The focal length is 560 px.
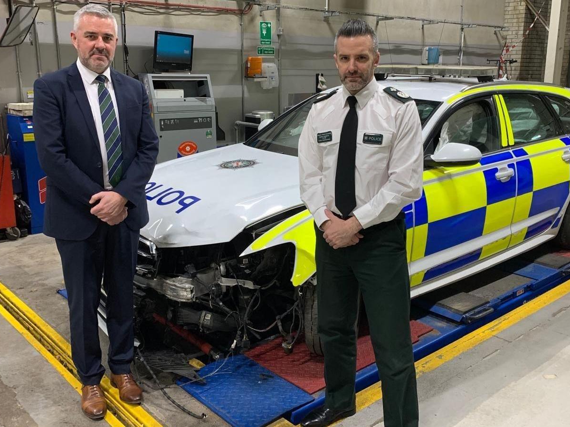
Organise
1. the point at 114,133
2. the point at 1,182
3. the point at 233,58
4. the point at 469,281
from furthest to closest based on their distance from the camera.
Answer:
the point at 233,58, the point at 1,182, the point at 469,281, the point at 114,133

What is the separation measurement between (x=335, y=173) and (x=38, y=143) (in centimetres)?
129

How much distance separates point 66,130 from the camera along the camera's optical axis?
8.23 feet

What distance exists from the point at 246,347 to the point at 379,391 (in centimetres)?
80

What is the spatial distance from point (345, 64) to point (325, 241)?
714mm

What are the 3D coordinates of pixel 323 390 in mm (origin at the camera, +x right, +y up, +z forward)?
(196, -895, 2848)

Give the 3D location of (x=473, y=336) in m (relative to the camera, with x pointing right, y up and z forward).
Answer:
(1.19, -0.77, 3.50)

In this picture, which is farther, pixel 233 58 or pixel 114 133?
pixel 233 58

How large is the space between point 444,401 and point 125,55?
606 centimetres

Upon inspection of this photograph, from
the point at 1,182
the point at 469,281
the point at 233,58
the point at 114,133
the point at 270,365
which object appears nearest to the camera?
the point at 114,133

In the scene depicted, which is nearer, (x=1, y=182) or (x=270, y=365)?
(x=270, y=365)

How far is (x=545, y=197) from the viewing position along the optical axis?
13.5 feet

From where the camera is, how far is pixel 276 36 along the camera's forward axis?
9.05 meters

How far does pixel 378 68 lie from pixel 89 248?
7.17 metres

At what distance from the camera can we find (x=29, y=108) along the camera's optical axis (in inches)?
234

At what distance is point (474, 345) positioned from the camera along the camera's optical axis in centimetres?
338

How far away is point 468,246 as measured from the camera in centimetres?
356

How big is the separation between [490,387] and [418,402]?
0.41 meters

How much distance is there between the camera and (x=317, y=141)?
90.3 inches

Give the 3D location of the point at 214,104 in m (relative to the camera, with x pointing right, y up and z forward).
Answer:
(-0.99, 1.55, 8.02)

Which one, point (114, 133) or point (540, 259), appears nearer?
point (114, 133)

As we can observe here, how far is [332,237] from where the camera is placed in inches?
86.8

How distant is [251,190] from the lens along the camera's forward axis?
307 cm
